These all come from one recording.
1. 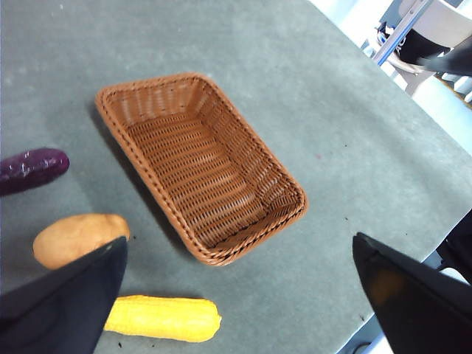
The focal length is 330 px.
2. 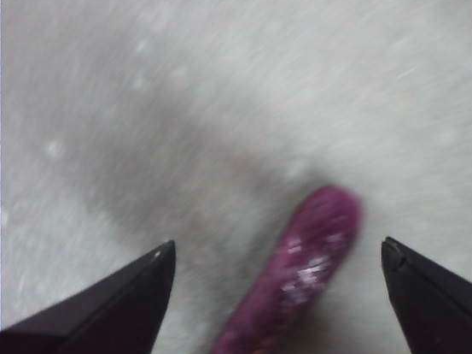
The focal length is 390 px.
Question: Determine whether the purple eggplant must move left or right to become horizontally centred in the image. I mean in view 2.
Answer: left

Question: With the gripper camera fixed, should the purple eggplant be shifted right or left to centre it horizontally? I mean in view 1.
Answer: right

